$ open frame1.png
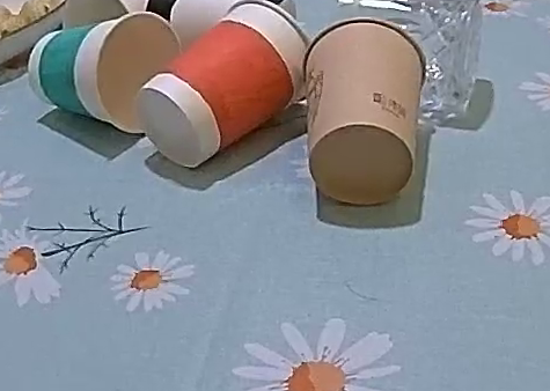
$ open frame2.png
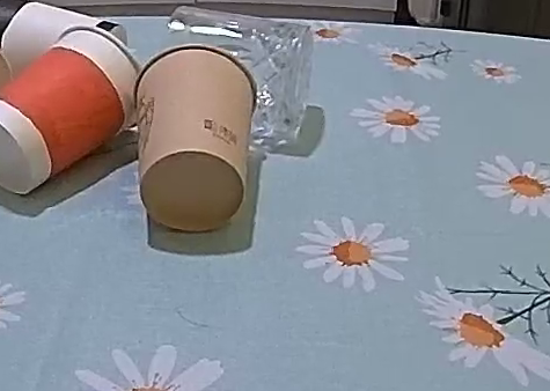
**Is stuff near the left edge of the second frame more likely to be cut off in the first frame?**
No

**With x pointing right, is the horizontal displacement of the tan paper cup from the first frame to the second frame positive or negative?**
Negative

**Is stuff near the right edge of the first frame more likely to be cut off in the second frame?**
No

